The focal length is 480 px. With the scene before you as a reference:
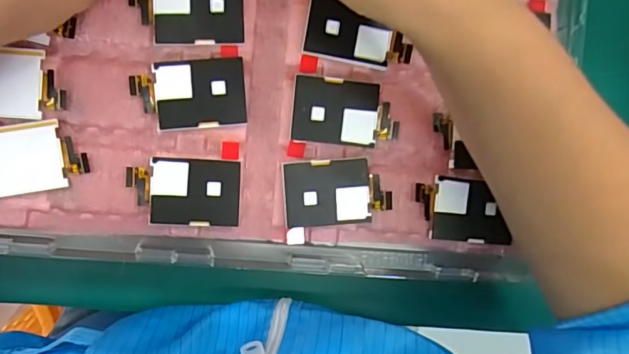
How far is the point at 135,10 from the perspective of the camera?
0.230 meters

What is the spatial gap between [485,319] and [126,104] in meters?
0.273

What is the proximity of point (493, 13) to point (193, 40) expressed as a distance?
0.440ft

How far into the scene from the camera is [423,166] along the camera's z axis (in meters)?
0.282

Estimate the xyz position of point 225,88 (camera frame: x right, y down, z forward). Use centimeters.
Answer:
(-4.7, -4.6, 24.2)

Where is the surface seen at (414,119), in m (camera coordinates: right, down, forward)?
(0.051, -0.031, 0.276)

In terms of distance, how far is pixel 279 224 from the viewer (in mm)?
260

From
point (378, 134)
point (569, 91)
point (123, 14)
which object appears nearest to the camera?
point (569, 91)

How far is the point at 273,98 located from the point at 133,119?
0.076 m

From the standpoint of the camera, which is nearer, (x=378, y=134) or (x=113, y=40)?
(x=113, y=40)

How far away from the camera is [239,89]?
24.4cm

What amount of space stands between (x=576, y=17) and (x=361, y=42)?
132 millimetres

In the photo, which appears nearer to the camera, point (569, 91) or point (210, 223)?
point (569, 91)

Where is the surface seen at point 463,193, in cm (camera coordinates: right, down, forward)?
(7.9, 1.0, 28.3)

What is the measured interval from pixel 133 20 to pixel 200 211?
0.104 metres

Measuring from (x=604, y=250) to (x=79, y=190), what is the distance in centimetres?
23.7

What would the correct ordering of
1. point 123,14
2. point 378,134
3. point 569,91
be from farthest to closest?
1. point 378,134
2. point 123,14
3. point 569,91

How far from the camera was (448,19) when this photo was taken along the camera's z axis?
0.194m

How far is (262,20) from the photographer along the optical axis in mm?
254

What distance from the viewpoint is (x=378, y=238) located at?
275mm

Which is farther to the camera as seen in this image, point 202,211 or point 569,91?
point 202,211

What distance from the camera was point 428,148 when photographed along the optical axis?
0.919ft

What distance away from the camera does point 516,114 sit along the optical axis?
210 mm
